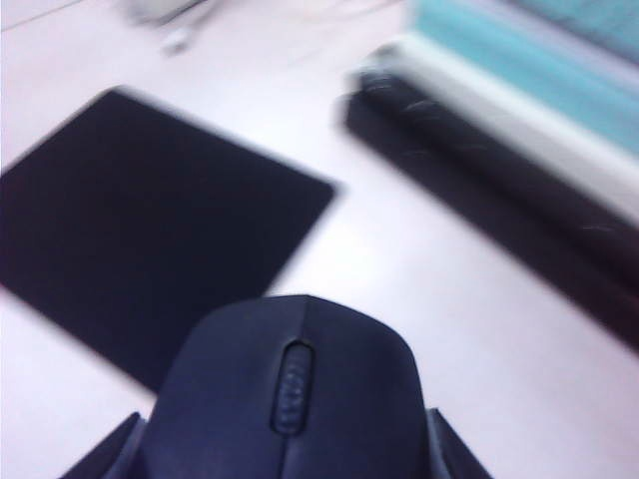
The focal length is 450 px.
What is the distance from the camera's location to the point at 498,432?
0.230 metres

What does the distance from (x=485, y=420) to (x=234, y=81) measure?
1.042ft

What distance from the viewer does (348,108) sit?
0.334m

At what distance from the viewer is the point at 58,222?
0.305 metres

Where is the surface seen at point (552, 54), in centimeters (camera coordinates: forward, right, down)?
(24.3, 12.1, -9.8)

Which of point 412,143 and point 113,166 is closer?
point 412,143

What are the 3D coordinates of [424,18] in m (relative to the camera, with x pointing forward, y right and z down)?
(0.289, 0.063, -0.139)

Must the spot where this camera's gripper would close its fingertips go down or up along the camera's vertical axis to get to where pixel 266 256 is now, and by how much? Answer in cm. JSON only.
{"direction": "up", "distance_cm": 2.5}

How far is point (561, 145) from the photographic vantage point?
25.3cm

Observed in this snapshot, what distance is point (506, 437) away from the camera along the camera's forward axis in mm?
229

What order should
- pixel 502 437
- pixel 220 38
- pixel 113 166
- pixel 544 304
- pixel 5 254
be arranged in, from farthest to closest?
pixel 220 38 > pixel 113 166 > pixel 5 254 > pixel 544 304 > pixel 502 437

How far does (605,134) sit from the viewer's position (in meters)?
0.240

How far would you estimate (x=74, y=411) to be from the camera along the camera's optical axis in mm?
238

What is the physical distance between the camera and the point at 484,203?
0.282m

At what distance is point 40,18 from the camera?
1.467 ft

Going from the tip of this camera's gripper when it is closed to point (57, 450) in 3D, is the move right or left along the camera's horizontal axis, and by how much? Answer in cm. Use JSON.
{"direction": "left", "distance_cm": 12.5}

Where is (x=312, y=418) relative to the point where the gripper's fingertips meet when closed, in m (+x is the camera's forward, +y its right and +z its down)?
(-0.008, 0.006, -0.002)

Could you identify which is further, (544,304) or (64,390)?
(544,304)

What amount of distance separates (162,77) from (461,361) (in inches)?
12.98

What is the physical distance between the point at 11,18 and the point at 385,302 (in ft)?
1.539

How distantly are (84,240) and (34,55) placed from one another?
0.232 meters

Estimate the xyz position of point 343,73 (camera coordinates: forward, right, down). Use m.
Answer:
(0.391, 0.016, -0.142)

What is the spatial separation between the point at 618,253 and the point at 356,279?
0.463 feet

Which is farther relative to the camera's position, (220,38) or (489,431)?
(220,38)

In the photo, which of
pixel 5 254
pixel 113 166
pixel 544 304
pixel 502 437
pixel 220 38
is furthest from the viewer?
pixel 220 38

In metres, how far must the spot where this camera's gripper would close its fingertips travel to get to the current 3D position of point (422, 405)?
0.031

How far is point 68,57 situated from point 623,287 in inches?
18.26
